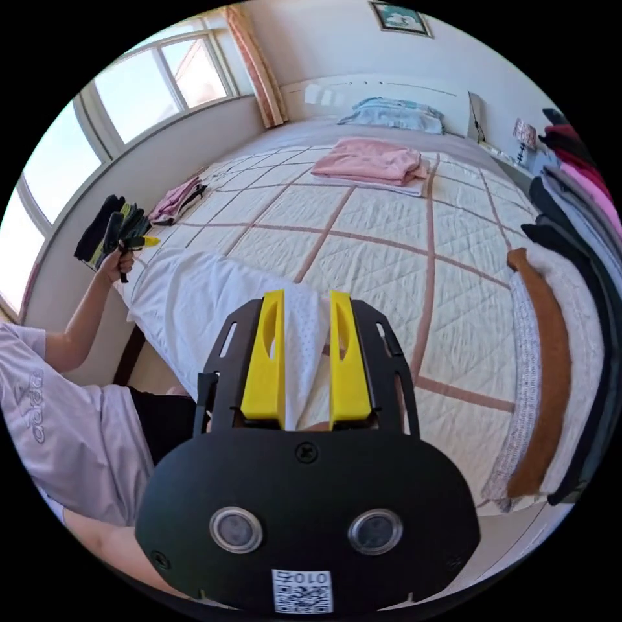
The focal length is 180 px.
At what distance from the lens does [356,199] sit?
1.138 ft

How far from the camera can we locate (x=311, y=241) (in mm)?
304

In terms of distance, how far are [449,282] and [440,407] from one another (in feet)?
0.570

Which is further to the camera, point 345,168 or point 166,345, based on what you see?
point 345,168

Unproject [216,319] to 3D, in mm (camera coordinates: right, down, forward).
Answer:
(-154, 3, 273)

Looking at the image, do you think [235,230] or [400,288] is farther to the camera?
[235,230]

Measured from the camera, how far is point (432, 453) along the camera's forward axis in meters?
0.041

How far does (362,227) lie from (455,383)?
28.5 centimetres

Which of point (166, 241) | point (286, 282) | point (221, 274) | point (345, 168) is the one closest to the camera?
point (286, 282)

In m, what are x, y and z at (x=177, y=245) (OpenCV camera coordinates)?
(-0.400, -0.215, 0.434)

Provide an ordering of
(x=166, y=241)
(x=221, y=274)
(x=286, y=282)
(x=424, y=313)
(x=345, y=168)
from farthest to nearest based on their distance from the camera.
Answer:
(x=166, y=241) → (x=345, y=168) → (x=221, y=274) → (x=286, y=282) → (x=424, y=313)

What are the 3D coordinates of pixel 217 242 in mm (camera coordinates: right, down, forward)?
(-220, -176, 372)

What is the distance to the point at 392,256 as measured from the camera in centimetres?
25.7

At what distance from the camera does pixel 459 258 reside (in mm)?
231

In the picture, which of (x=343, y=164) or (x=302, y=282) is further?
(x=343, y=164)

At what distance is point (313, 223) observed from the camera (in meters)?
0.329

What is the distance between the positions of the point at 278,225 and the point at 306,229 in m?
0.068

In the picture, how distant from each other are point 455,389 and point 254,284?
0.987 ft

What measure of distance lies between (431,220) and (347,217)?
0.171 metres

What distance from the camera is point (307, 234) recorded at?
31.5 centimetres

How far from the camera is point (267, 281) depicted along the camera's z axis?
256 mm

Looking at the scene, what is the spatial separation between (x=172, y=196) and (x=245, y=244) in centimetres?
66.8

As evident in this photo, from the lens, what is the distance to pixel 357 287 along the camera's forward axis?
0.801 ft
